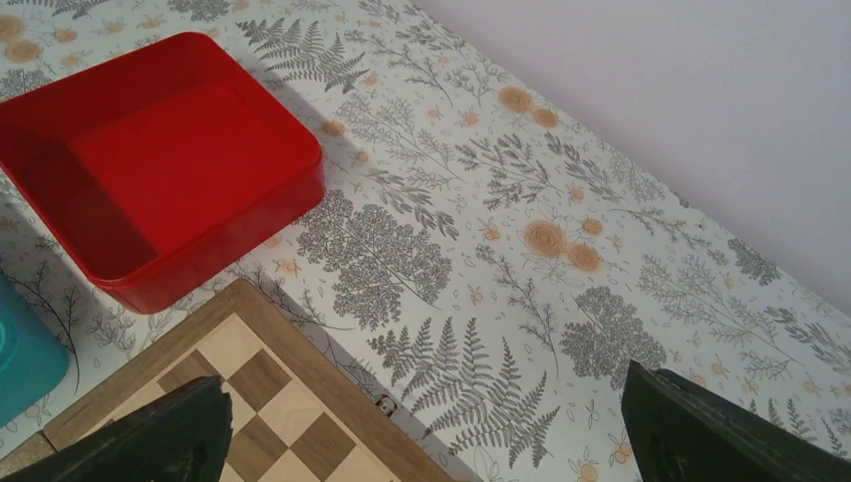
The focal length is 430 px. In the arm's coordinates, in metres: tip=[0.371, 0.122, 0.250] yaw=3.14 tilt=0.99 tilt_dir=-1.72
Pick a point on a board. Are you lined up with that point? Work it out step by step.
Board: at (314, 434)
Spot straight below the gripper: (371, 462)
Error right in the picture ≈ -0.037 m
Error up in the picture ≈ 0.016 m
Picture right, in the arm's axes = (cos(yaw), sin(yaw)) = (cos(3.14), sin(3.14)) = (-1.000, 0.002)
Picture up, in the arm's axes = (-sin(yaw), cos(yaw)) = (-0.002, -1.000)
Move = error right * picture right + error up * picture up = -0.037 * (-1.000, 0.002) + 0.016 * (-0.002, -1.000) = (0.037, -0.016) m
New position = tip + move = (0.371, 0.122) + (0.037, -0.016) = (0.408, 0.106) m
Distance to move = sqrt(0.037^2 + (-0.016)^2) = 0.040 m
Lined up (within 0.02 m)? 0.040 >= 0.02, so no
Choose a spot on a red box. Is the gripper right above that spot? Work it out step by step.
Red box: at (161, 161)
Spot straight below the gripper: (371, 462)
Error right in the picture ≈ -0.199 m
Error up in the picture ≈ 0.234 m
Picture right, in the arm's axes = (cos(yaw), sin(yaw)) = (cos(3.14), sin(3.14)) = (-1.000, 0.002)
Picture up, in the arm's axes = (-sin(yaw), cos(yaw)) = (-0.002, -1.000)
Move = error right * picture right + error up * picture up = -0.199 * (-1.000, 0.002) + 0.234 * (-0.002, -1.000) = (0.199, -0.234) m
New position = tip + move = (0.371, 0.122) + (0.199, -0.234) = (0.570, -0.112) m
Distance to move = sqrt(0.199^2 + (-0.234)^2) = 0.307 m
Lined up (within 0.02 m)? 0.307 >= 0.02, so no
